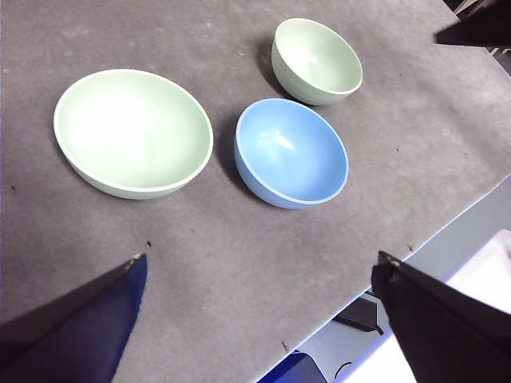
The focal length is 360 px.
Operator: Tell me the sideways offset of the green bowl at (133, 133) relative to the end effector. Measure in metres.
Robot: Left by 0.134 m
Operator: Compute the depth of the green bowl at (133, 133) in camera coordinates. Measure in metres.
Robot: ~0.380 m
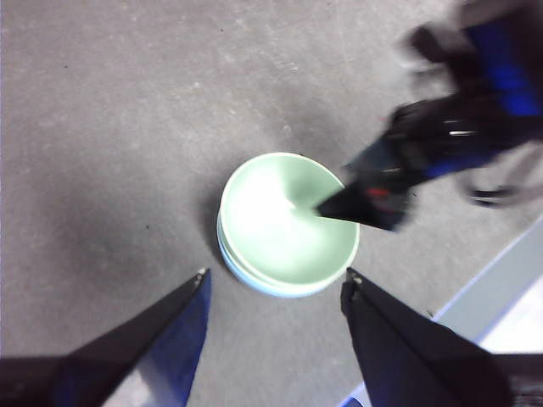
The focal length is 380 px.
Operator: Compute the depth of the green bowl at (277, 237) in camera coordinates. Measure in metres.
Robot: ~0.420 m
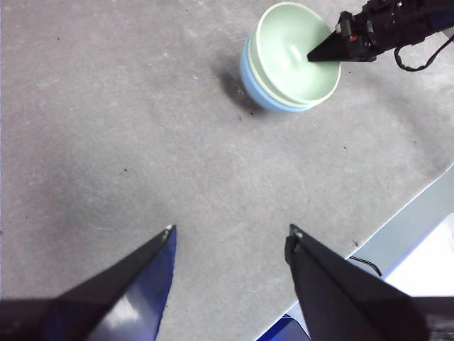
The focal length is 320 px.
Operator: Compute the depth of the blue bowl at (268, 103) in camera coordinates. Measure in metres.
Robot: ~0.445 m
